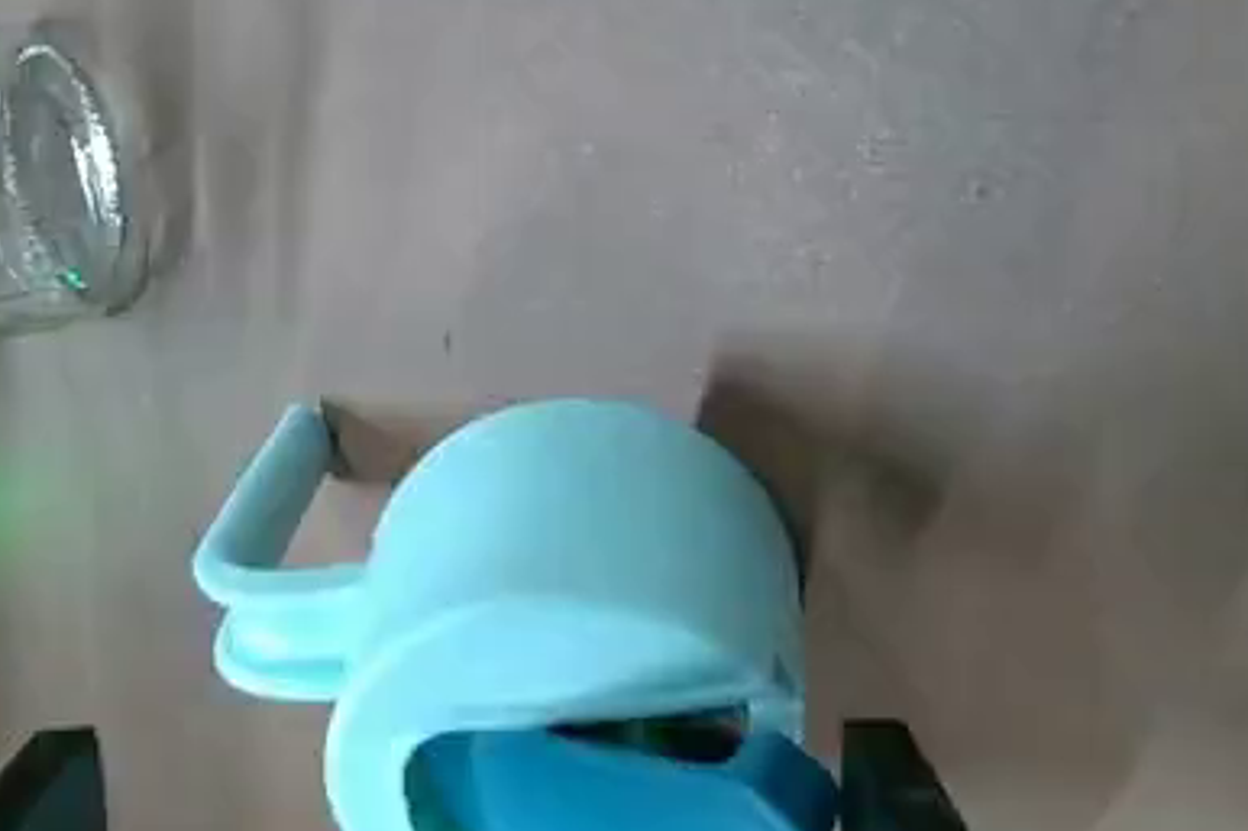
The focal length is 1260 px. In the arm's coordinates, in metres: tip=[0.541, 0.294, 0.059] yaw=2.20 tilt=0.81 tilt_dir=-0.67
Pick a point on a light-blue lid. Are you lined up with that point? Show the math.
Light-blue lid: pixel (567, 628)
Spot straight below the gripper: (482, 735)
Error right in the picture: about 0.014 m
Error up in the picture: about 0.021 m
Picture right, in the arm's axes = (cos(yaw), sin(yaw)) = (cos(2.20), sin(2.20)) = (-0.589, 0.808)
Picture up, in the arm's axes = (-sin(yaw), cos(yaw)) = (-0.808, -0.589)
Move = error right * picture right + error up * picture up = 0.014 * (-0.589, 0.808) + 0.021 * (-0.808, -0.589) = (-0.025, -0.001) m
Goal = tip + move = (0.541, 0.294) + (-0.025, -0.001) = (0.516, 0.293) m
Length of the move = sqrt((-0.025)^2 + (-0.001)^2) = 0.025 m
Lined up (within 0.02 m)? 0.025 >= 0.02, so no
